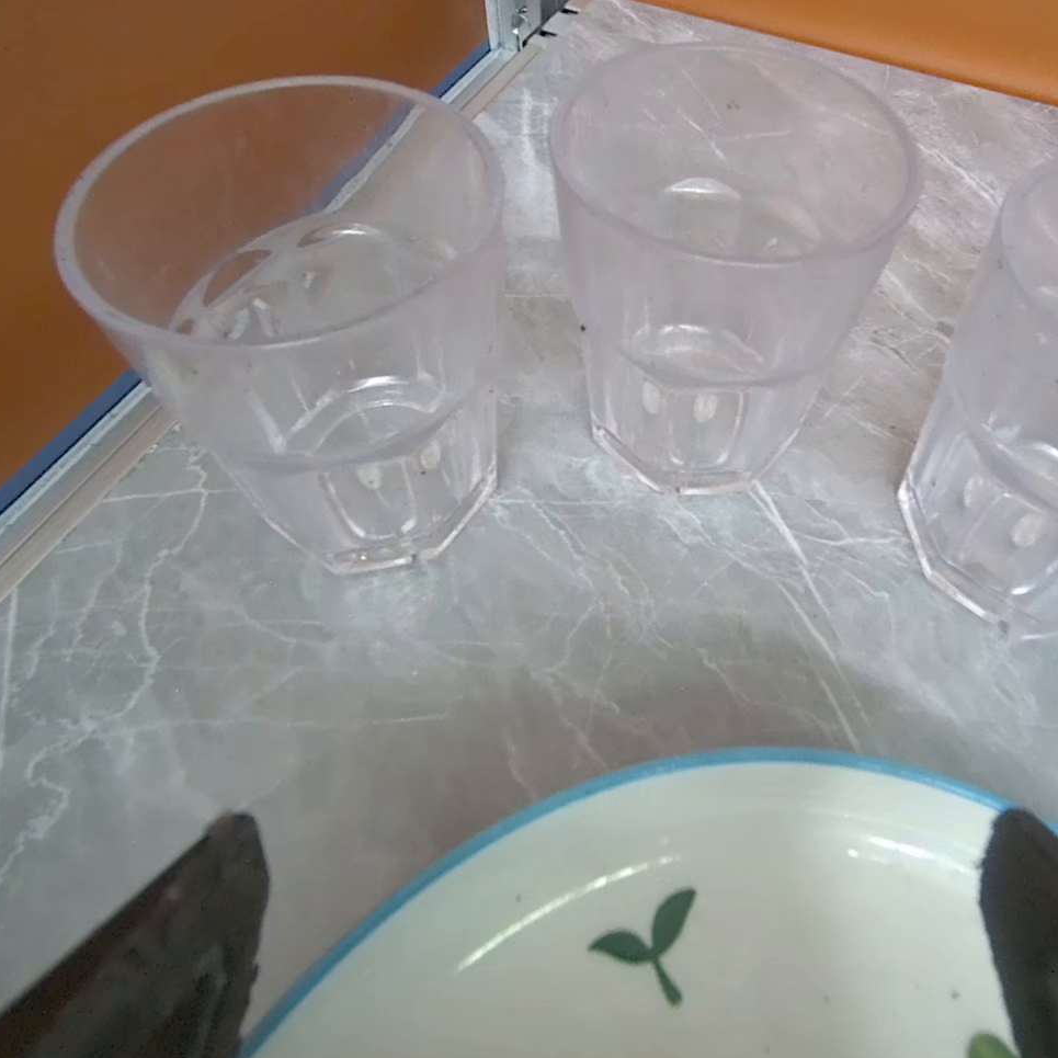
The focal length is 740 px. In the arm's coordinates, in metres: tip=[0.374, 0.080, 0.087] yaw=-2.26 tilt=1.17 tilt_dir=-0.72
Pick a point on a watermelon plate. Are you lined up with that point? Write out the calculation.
Watermelon plate: at (743, 926)
Going straight down, the gripper lands at: (609, 914)
Offset right in the picture ≈ 0.023 m
Offset up in the picture ≈ -0.001 m
Picture right, in the arm's axes = (cos(yaw), sin(yaw)) = (cos(-2.26), sin(-2.26)) = (-0.636, -0.772)
Picture up, in the arm's axes = (-sin(yaw), cos(yaw)) = (0.772, -0.636)
Move = offset right · picture right + offset up · picture up = 0.023 · (-0.636, -0.772) + (-0.001) · (0.772, -0.636) = (-0.015, -0.017) m
Goal = tip + move = (0.374, 0.080) + (-0.015, -0.017) = (0.359, 0.063) m
Distance to move = √((-0.015)² + (-0.017)²) = 0.023 m
Lined up (within 0.02 m)? 0.023 ≥ 0.02, so no
